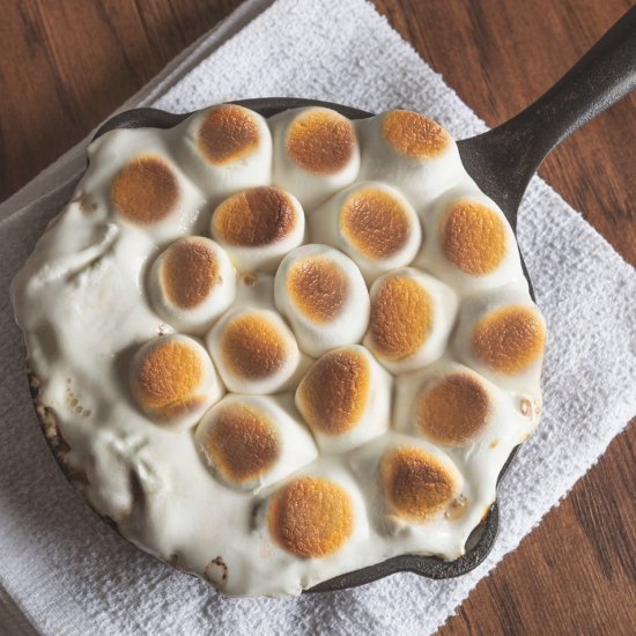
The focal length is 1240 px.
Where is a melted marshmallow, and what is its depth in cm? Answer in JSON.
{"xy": [322, 406], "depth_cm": 44.2}
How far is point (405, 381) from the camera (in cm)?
45.7
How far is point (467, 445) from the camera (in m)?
0.448
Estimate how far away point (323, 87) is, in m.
0.566
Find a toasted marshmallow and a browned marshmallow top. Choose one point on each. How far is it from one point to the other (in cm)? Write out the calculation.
Toasted marshmallow: pixel (463, 411), depth ≈ 44.7 cm
Browned marshmallow top: pixel (335, 391), depth ≈ 44.1 cm
Gap in the image plane ≈ 4.7 cm
Depth gap = 44.7 − 44.1 = 0.6 cm
Total distance = √(gap in the image plane² + depth gap²) = √(4.7² + 0.6²) = 4.7 cm
